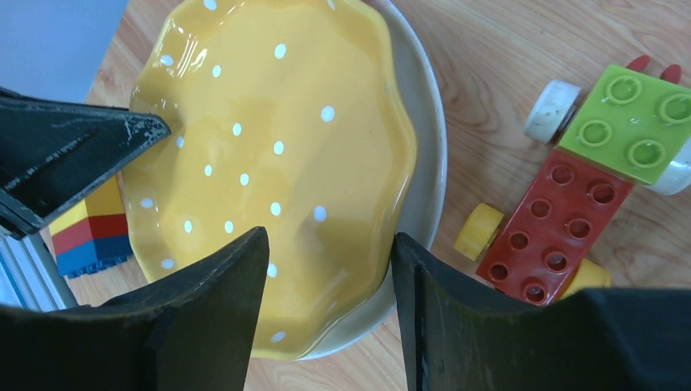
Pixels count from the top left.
The distance from the fingertips to the yellow white-dotted plate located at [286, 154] is 46 mm.
